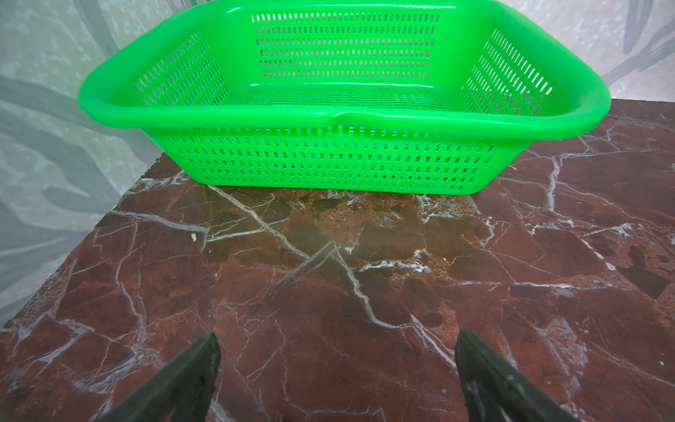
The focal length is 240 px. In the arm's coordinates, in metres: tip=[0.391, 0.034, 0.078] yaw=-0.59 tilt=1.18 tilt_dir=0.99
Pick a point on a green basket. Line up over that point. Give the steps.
Green basket: at (402, 98)
Going straight down, the gripper lands at: (339, 372)
Gap right in the picture ≈ 0.089 m
Gap up in the picture ≈ 0.297 m
Picture right, in the arm's axes = (cos(yaw), sin(yaw)) = (cos(-0.59), sin(-0.59)) = (0.831, -0.556)
Picture up, in the arm's axes = (-sin(yaw), cos(yaw)) = (0.556, 0.831)
Move = gap right × picture right + gap up × picture up = 0.089 × (0.831, -0.556) + 0.297 × (0.556, 0.831) = (0.239, 0.197) m
Goal = tip + move = (0.391, 0.034) + (0.239, 0.197) = (0.630, 0.231) m
Length of the move = √(0.239² + 0.197²) = 0.310 m
Lined up to begin with (within 0.02 m)? 0.310 ≥ 0.02, so no
